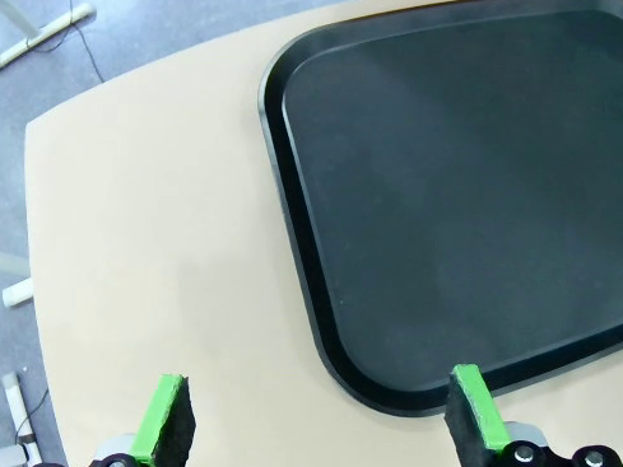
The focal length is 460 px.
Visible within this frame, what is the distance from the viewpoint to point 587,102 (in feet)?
0.938

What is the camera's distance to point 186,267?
29.5 cm

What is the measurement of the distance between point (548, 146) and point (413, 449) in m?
0.217

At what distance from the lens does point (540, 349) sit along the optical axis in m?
0.254

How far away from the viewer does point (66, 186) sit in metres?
0.321

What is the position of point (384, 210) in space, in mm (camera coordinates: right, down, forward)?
(45, -14, 285)

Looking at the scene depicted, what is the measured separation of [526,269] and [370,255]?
0.328ft

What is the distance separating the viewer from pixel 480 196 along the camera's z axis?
280 mm

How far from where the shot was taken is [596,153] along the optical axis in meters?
0.277

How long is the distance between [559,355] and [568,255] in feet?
0.213

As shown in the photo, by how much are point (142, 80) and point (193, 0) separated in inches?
52.71

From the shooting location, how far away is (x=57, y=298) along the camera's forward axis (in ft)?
0.989

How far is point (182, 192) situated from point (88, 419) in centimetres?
17.4

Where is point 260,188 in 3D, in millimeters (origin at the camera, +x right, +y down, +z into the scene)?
(-33, -29, 301)

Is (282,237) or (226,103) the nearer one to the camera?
(282,237)

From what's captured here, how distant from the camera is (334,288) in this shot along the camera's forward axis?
27.7 cm

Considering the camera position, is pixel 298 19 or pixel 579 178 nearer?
pixel 579 178

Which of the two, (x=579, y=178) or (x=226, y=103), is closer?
(x=579, y=178)

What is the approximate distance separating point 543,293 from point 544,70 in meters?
0.163

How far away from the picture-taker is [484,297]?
266 mm

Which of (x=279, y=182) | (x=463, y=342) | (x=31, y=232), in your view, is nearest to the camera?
(x=463, y=342)

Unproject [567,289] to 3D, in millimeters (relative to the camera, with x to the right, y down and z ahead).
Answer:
(162, 34, 260)

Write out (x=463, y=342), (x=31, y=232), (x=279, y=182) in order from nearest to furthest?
1. (x=463, y=342)
2. (x=279, y=182)
3. (x=31, y=232)
